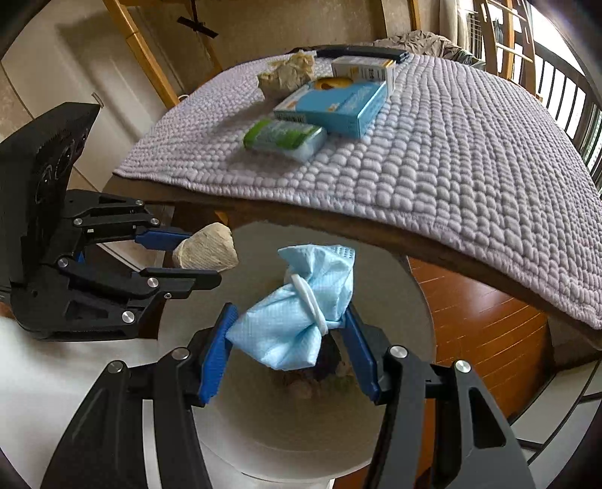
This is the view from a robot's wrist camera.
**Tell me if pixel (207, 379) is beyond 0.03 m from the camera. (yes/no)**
Yes.

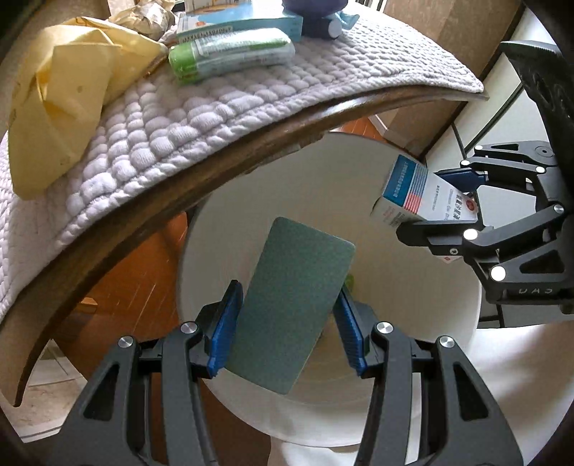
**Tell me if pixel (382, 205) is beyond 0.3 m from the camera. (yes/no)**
No.

